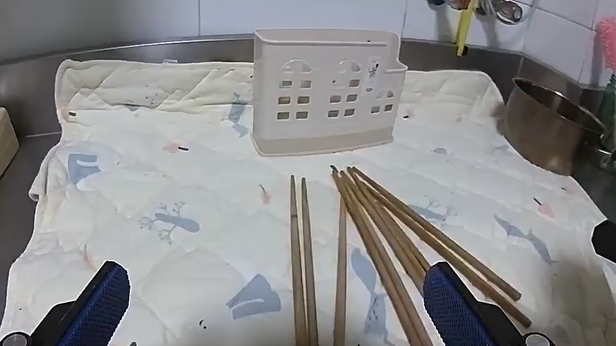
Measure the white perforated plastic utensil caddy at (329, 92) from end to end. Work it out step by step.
Real size ≈ 15.8 cm
Opposite edges: (329, 29), (329, 152)
Apparent size = 152 − 29 = 123 px
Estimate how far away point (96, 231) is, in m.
0.32
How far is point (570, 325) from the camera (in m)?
0.23
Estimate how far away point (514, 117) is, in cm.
48.4
